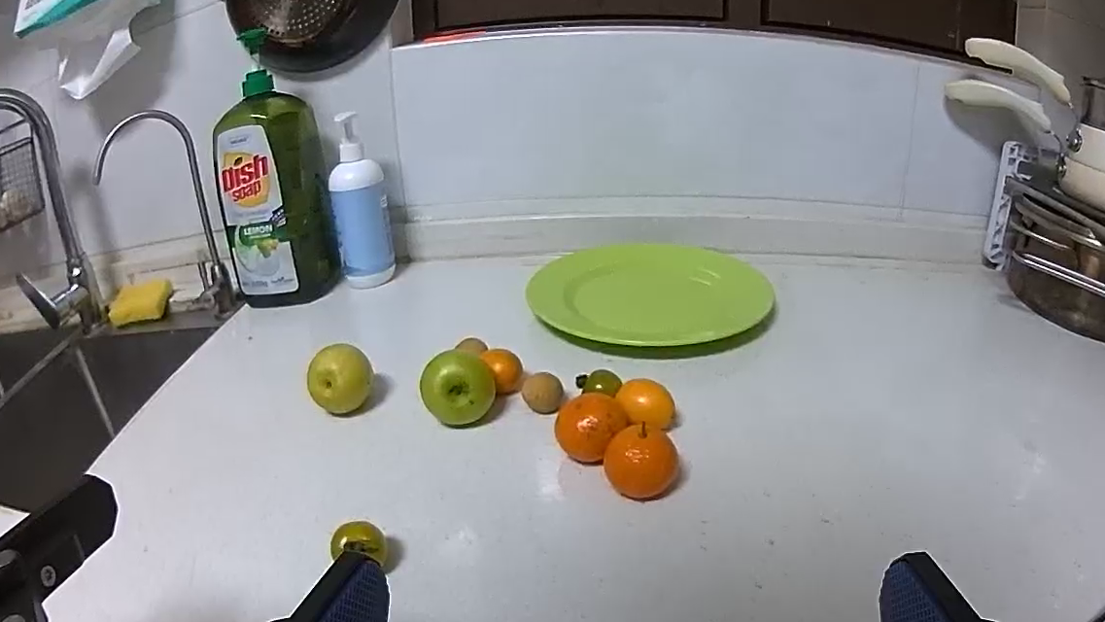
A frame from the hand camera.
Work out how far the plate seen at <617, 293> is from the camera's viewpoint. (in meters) 0.563 m
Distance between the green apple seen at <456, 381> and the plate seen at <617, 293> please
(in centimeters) 23.0 cm
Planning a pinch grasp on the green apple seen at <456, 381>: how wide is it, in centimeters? 4.9 cm
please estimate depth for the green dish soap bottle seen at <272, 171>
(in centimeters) 49.0 cm
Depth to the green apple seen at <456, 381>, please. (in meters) 0.371 m
